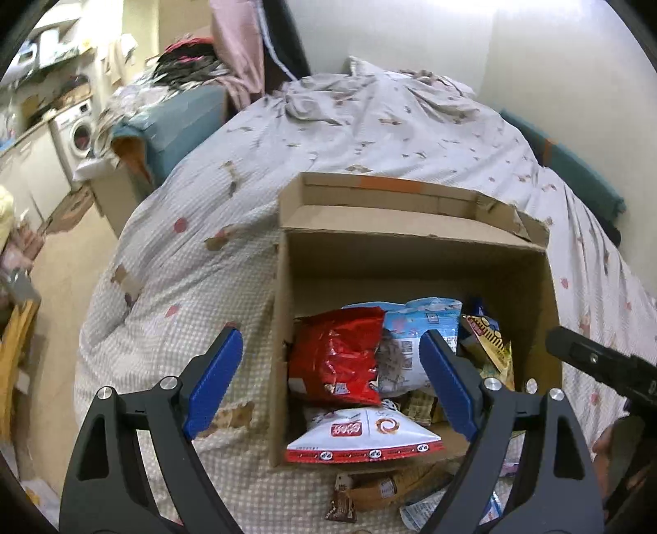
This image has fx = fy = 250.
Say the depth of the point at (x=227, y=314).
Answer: 28.5 centimetres
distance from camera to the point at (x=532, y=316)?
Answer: 21.7 centimetres
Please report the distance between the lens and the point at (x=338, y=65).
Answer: 109.6 centimetres
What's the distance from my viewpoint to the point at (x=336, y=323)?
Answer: 20.1 centimetres
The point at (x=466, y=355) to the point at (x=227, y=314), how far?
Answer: 27.5 centimetres
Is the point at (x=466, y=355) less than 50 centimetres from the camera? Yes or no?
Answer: yes
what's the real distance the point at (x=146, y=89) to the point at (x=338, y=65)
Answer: 105.7 centimetres
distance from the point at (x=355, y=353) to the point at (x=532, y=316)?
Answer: 21.3 centimetres
